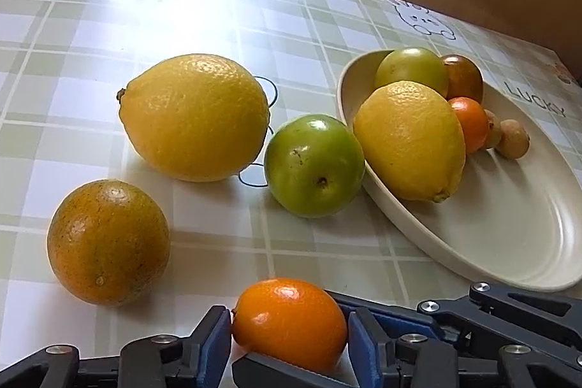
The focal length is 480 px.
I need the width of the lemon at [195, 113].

My estimate is 5.6 cm.

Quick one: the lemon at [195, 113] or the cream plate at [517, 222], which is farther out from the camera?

Looks like the cream plate.

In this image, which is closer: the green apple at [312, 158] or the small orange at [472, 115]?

The green apple sits closer.

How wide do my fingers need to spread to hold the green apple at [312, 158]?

Roughly 4.3 cm.

